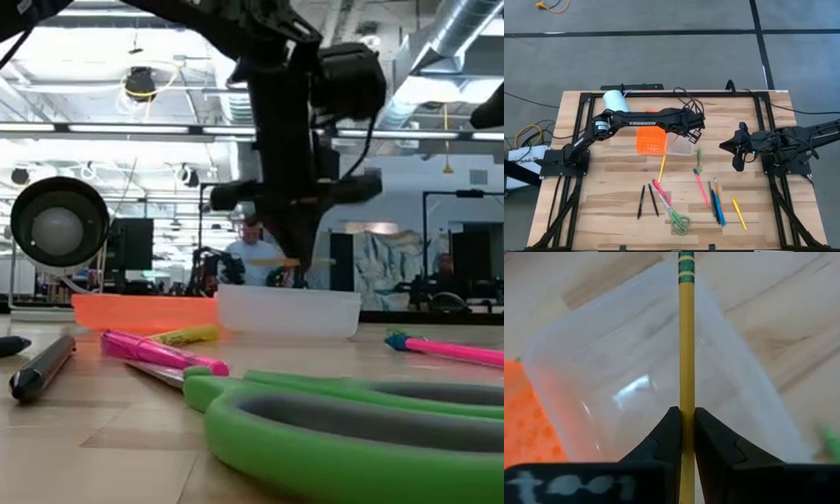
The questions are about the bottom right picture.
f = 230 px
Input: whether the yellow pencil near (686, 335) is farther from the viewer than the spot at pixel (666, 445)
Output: Yes.
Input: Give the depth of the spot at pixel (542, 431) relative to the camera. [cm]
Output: 18.0 cm.
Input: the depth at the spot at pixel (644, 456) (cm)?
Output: 6.2 cm.
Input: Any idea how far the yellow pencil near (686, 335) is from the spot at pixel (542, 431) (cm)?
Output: 15.1 cm.
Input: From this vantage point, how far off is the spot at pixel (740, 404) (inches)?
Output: 6.7 in.
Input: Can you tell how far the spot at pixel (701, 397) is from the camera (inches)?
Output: 6.8 in.
